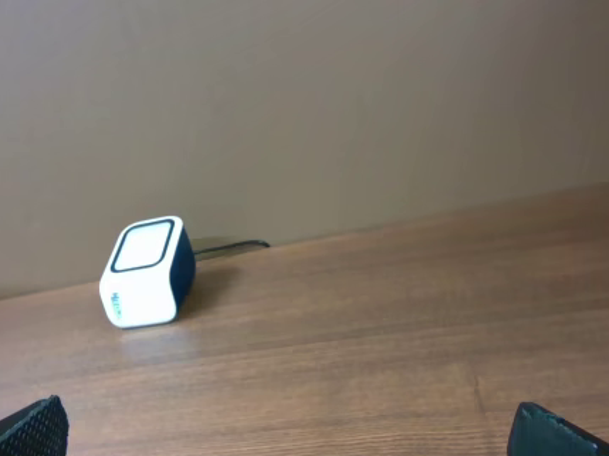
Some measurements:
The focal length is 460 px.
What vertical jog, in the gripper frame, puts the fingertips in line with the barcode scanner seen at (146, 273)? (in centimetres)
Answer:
down 16.1 cm
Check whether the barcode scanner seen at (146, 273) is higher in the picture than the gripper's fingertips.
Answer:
yes
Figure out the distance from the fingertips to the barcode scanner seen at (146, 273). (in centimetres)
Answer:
approx. 44.7 cm
